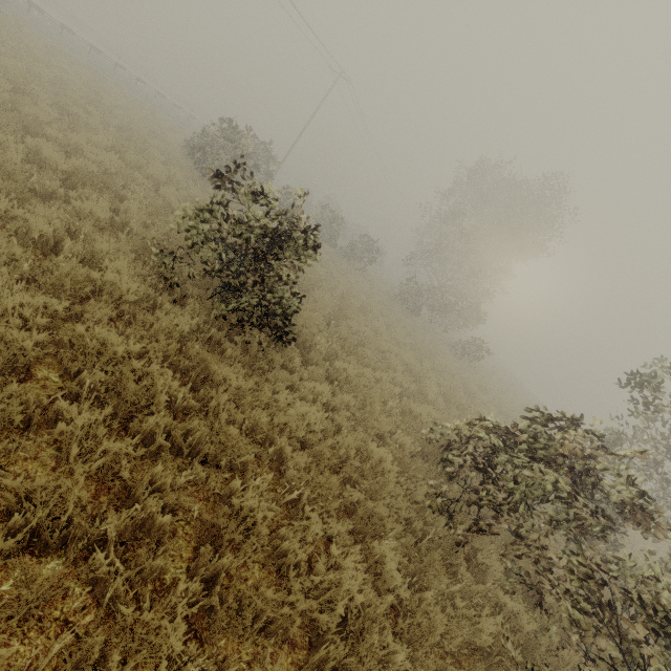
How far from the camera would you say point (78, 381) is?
3641mm

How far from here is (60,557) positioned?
2562 mm

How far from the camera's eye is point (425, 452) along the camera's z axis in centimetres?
770

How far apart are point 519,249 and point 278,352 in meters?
24.2

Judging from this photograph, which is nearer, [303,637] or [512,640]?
[303,637]

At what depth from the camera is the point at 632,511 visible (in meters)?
4.92

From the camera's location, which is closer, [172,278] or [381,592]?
[381,592]

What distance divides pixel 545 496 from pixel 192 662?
5175 millimetres

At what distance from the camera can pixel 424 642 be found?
3.52m

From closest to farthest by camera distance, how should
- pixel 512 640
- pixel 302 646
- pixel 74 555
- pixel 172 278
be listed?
pixel 74 555 < pixel 302 646 < pixel 512 640 < pixel 172 278

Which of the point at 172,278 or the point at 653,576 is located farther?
the point at 172,278

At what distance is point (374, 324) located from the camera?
13930mm

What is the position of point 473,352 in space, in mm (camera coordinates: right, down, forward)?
(9863, 1237, 24000)

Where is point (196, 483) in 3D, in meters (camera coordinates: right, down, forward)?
(-1.56, 1.67, 3.77)

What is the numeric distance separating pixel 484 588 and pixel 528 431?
2.52m

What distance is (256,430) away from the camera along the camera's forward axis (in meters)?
4.82

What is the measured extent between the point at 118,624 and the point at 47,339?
286 centimetres

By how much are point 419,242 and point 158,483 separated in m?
29.4

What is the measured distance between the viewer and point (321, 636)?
3.19 m

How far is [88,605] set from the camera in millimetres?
2455

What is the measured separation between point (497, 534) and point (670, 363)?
6656 mm

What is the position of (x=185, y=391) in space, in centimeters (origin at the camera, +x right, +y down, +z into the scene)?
(-196, 73, 437)

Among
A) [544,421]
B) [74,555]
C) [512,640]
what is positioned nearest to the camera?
[74,555]
